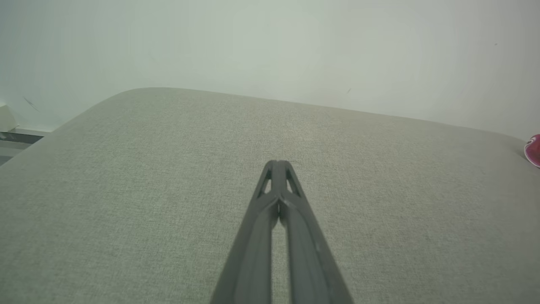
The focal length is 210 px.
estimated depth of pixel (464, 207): 9.4 in.
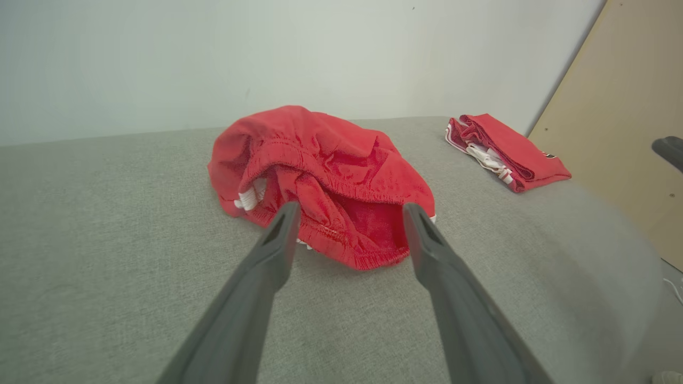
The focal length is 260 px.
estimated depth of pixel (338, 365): 6.4 in.
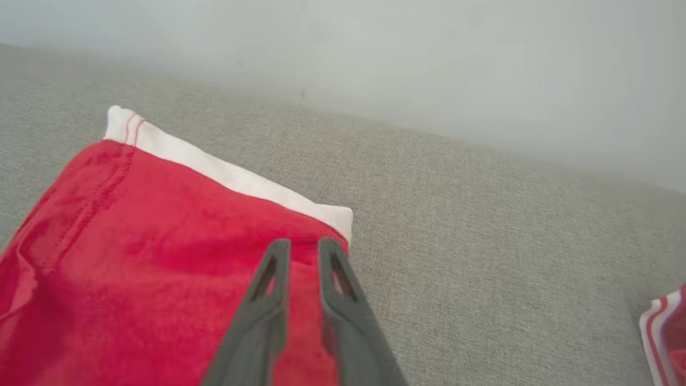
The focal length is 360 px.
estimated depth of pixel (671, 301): 8.0 in.
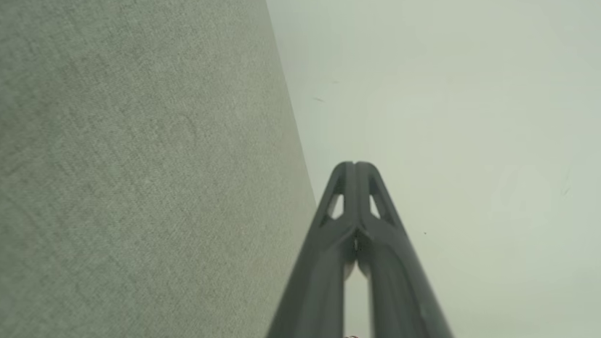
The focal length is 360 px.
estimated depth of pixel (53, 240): 5.7 in.
